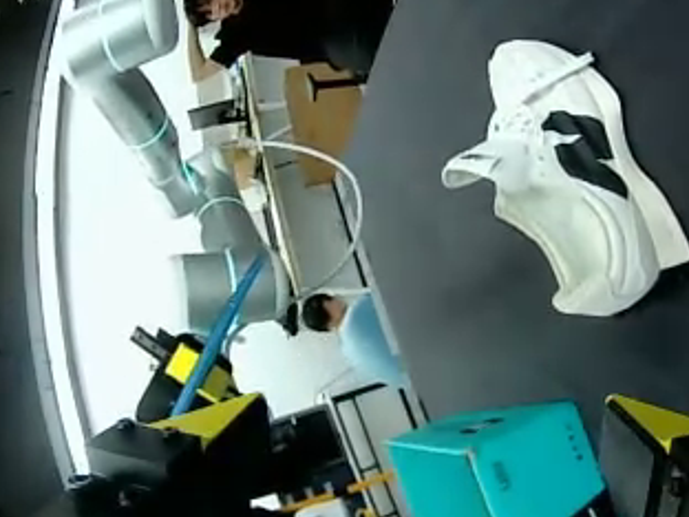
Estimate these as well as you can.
pixel 91,188 depth (m) = 3.46
pixel 285,325 depth (m) = 3.01
pixel 113,381 depth (m) = 3.07
